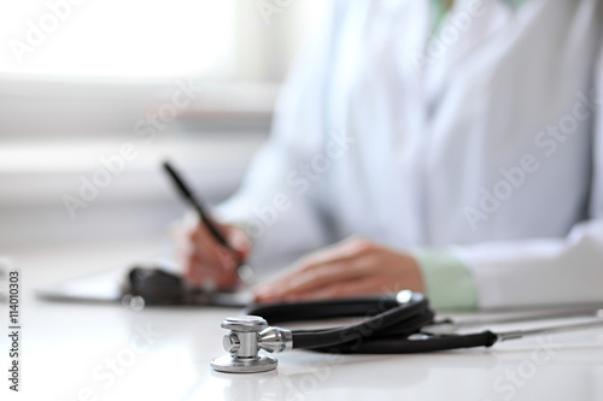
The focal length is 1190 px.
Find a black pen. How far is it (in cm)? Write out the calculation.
Position in the image: (197, 205)
Edge pixels: (164, 161), (236, 253)
Size in pixels = sqrt((236 - 164)^2 + (253 - 161)^2) = 117 px
Actual size ≈ 11.1 cm
Depth = focal length * actual size / size in pixels = 1190 * 11.1 / 117 = 112.9 cm
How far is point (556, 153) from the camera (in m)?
1.234
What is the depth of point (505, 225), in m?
1.262
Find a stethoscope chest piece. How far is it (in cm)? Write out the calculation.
Position in the image: (244, 347)
Edge pixels: (241, 372), (246, 316)
Size in pixels = sqrt((246 - 241)^2 + (372 - 316)^2) = 56 px
Actual size ≈ 3.8 cm
Depth = focal length * actual size / size in pixels = 1190 * 3.8 / 56 = 80.8 cm
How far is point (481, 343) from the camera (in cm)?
84.8
